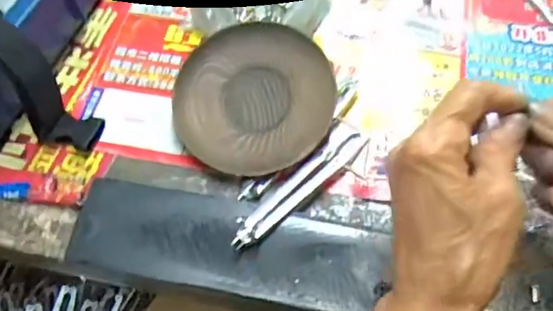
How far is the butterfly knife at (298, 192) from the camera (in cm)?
33.0
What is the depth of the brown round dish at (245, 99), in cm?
36.7
